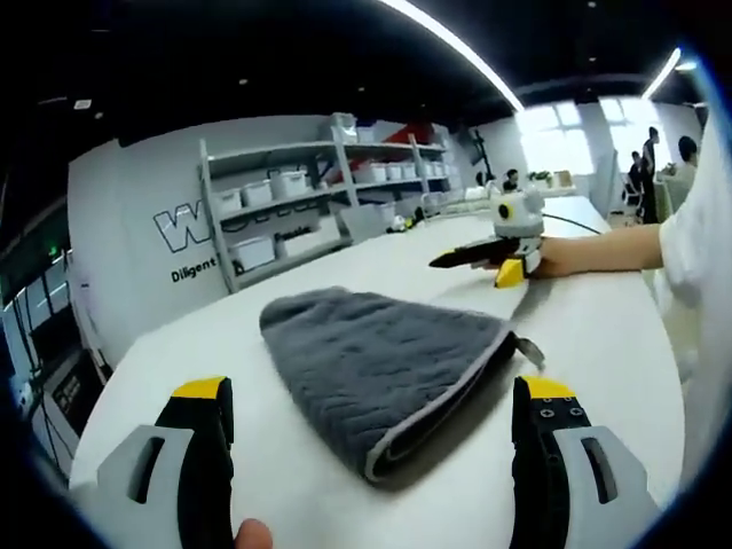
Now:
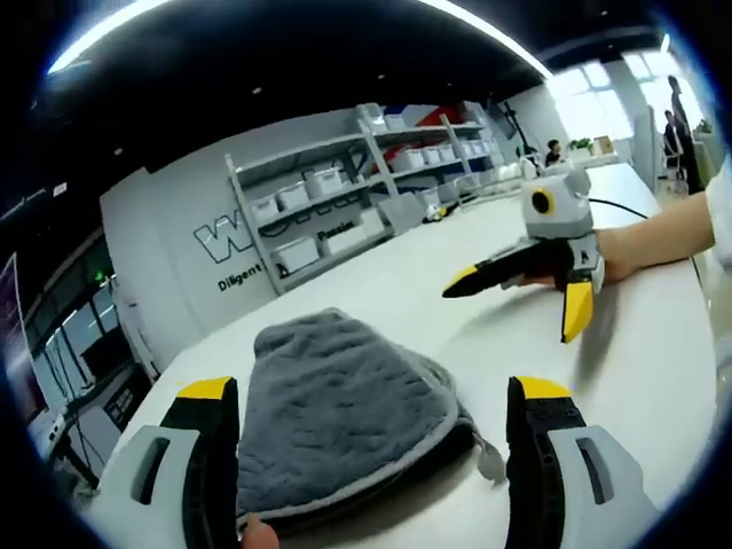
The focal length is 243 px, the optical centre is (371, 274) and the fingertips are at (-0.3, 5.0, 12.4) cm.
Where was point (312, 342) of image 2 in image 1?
[337, 307]
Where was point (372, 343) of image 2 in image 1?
[401, 304]
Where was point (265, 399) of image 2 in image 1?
[295, 359]
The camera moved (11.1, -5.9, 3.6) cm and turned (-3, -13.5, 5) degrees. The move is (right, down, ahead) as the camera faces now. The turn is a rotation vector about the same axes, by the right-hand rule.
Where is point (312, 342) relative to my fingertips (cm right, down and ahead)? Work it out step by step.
Match in image 1: (337, 307)
Lens distortion: small
With the camera's turn undone = (337, 307) rotated by (3, 13.5, -5) degrees = (397, 294)
Parallax in x = 397 - 312 = 85 px
Pixels from centre = 397 - 371 = 26 px
Depth = (focal length * move right - pixels from centre * move ahead) / parallax = (243 * 11.1 - 26 * 3.6) / 85 = (2697.3 - 93.6) / 85 = 2603.7 / 85 = 30.6 cm
Right of the camera: about -7.9 cm
Down from the camera: about 8.9 cm
From the fingertips = (right, down, depth) - fingertips = (-7.9, 8.9, 30.6) - (-0.3, 5.0, 12.4) = (-7.6, 3.9, 18.2) cm
Would the fingertips close on that exact spot? no
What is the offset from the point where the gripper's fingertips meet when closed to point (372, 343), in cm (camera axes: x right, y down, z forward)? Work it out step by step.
Match in image 1: (401, 304)
Lens distortion: small
With the camera's turn undone = (401, 304) rotated by (3, 13.5, -5) degrees = (464, 287)
Parallax in x = 464 - 372 = 92 px
Pixels from centre = 464 - 371 = 93 px
Depth = (focal length * move right - pixels from centre * move ahead) / parallax = (243 * 11.1 - 93 * 3.6) / 92 = (2697.3 - 334.8) / 92 = 2362.5 / 92 = 25.7 cm
Right of the camera = (x - centre x) * depth / focal length = (372 - 371) * 25.7 / 243 = 0.1 cm
Down from the camera = (y - centre y) * depth / focal length = (343 - 274) * 25.7 / 243 = 7.3 cm
From the fingertips = (right, down, depth) - fingertips = (0.1, 7.3, 25.7) - (-0.3, 5.0, 12.4) = (0.4, 2.3, 13.3) cm
Would the fingertips close on that exact spot? no
